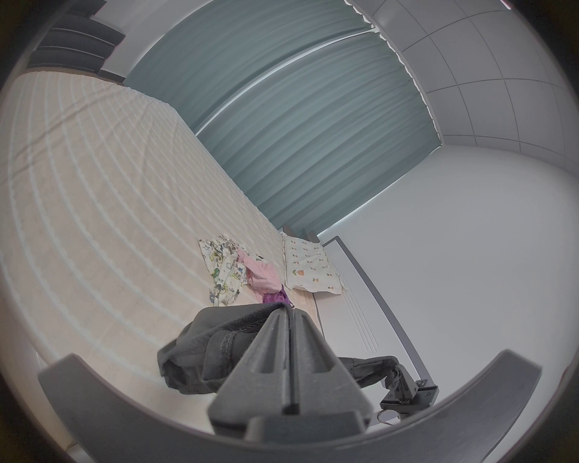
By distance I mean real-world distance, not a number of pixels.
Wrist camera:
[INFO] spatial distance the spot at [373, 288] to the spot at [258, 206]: 138.7cm
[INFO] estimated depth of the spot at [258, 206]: 174.8cm
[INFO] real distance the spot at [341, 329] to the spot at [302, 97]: 201.0cm
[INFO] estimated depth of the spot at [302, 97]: 127.9cm
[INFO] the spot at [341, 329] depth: 82.6cm
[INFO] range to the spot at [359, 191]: 173.5cm
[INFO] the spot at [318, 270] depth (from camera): 110.6cm
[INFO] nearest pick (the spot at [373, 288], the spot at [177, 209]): The spot at [177, 209]
